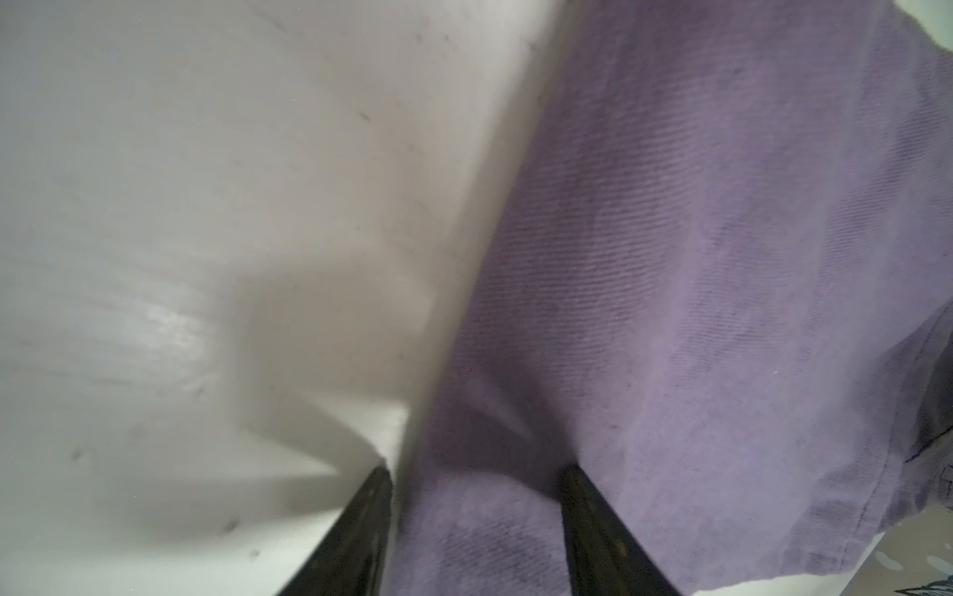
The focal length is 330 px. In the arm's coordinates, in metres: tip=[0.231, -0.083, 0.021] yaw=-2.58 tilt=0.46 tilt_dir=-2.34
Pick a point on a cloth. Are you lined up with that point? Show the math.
Cloth: at (703, 340)
Where the gripper would land: (474, 479)
Error right in the image: about 0.070 m
Error up in the image: about 0.032 m
Image right, in the arm's axes = (cos(yaw), sin(yaw)) = (cos(-2.58), sin(-2.58)) = (-0.846, -0.533)
Image up, in the arm's axes = (-sin(yaw), cos(yaw)) = (0.533, -0.846)
Move = error right * image right + error up * image up = 0.070 * (-0.846, -0.533) + 0.032 * (0.533, -0.846) = (-0.042, -0.064) m
Target = tip + move = (0.231, -0.083) + (-0.042, -0.064) = (0.189, -0.147) m
Length of the move = sqrt((-0.042)^2 + (-0.064)^2) = 0.077 m
Lined up (within 0.02 m)? 0.077 >= 0.02, so no
